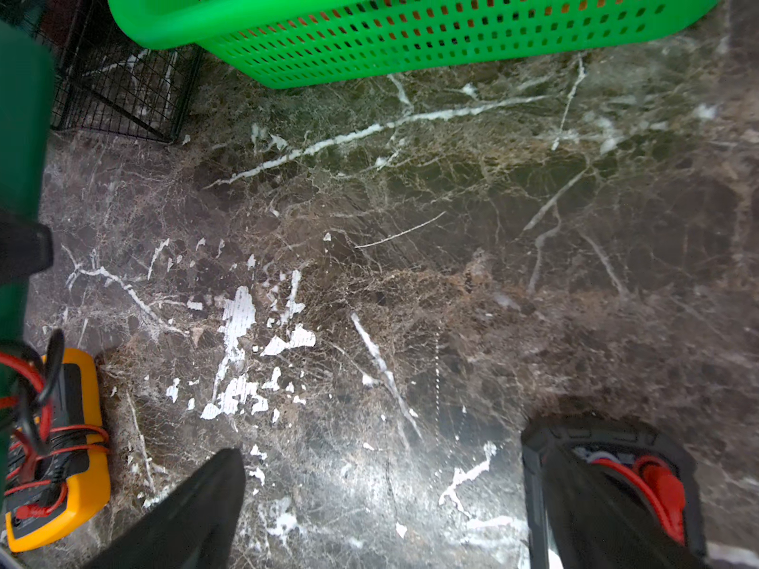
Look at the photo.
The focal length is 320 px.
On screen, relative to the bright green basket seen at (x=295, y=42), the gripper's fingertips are lower.
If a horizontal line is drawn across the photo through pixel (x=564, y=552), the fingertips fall above it.
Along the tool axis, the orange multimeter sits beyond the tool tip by 10.0 centimeters.
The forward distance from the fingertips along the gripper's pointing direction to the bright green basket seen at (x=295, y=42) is 17.4 centimeters.
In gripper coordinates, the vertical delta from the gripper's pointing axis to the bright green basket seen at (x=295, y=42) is 12.5 centimeters up.
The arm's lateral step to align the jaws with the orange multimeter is 25.6 centimeters to the left.
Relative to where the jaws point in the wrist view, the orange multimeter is 15.0 centimeters down.
